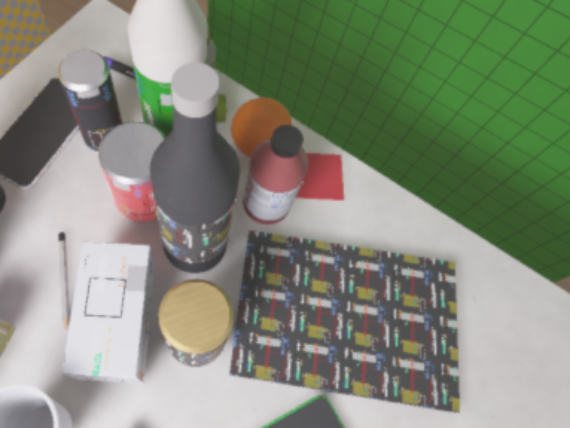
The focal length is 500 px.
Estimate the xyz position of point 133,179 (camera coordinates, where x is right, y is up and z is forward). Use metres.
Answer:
(-0.151, 0.035, 0.481)

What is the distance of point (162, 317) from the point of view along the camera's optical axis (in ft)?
1.386

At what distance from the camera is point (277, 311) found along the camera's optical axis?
1.820 ft

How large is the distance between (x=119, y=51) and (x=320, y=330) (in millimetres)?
457

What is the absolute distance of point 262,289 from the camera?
1.842ft

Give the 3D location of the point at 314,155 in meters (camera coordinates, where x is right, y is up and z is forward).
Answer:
(0.036, 0.075, 0.651)

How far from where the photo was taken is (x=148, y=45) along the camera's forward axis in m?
0.444

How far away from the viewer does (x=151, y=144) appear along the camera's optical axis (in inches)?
19.62

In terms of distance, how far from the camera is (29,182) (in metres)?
0.565

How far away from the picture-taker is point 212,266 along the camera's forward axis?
564 mm

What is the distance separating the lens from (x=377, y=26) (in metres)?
0.859

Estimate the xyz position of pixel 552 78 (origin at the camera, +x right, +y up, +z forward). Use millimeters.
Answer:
(371, 191, 770)

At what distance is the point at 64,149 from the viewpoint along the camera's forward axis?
1.964ft
